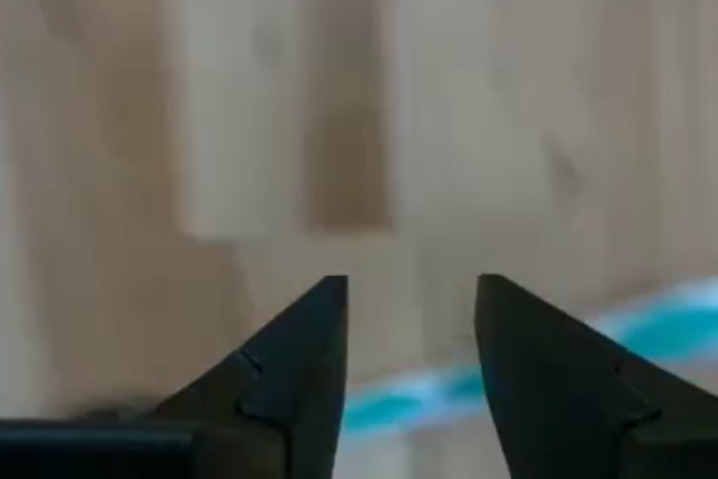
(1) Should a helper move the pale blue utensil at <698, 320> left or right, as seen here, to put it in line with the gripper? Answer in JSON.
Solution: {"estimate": "left"}
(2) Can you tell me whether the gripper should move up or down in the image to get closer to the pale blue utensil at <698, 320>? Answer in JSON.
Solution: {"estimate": "down"}
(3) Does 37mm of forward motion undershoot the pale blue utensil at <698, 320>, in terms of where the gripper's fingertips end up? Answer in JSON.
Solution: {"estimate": false}
